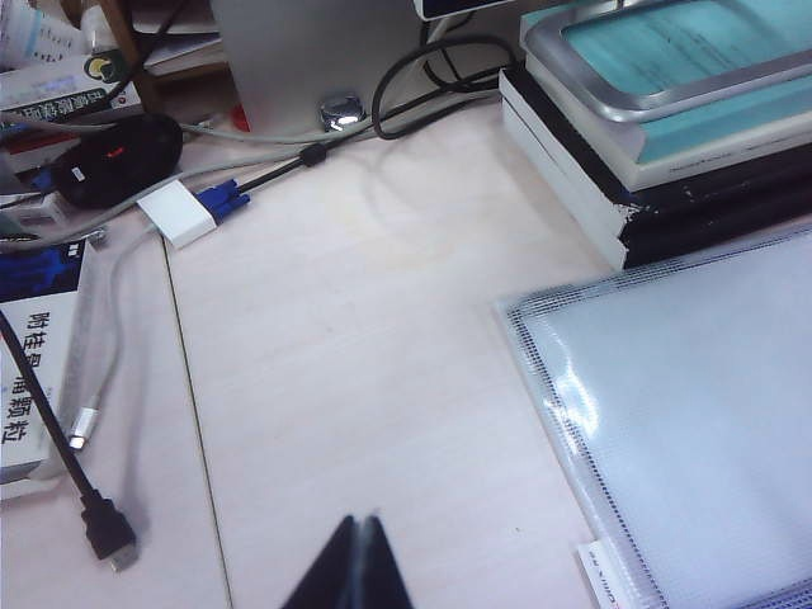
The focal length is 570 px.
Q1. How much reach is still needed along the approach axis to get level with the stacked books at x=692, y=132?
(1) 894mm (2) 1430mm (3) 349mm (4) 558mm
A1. (3)

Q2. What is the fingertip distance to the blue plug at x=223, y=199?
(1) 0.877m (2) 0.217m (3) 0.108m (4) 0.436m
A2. (4)

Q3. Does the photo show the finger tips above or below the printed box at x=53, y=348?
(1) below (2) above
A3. (1)

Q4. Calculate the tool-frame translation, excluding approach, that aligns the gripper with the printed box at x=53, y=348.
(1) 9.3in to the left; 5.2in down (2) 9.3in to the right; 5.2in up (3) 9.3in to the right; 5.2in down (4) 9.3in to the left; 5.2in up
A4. (1)

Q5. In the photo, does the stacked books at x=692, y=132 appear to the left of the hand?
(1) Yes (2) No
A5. (2)

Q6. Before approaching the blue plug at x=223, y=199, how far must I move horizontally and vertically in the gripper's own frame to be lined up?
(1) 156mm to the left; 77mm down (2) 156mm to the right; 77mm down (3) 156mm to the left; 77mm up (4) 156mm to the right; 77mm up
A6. (1)

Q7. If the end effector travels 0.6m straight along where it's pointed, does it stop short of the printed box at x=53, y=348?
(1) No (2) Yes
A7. (1)

